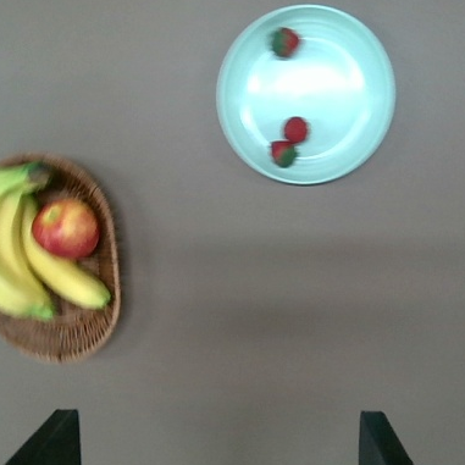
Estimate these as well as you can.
Sorting detections by x descending, would the plate at (339,78) come before or after an object sitting exactly at the image centre?
before

Assuming x increases rightward, does the plate at (339,78) have a smaller x-coordinate than the image's centre pixel?
no

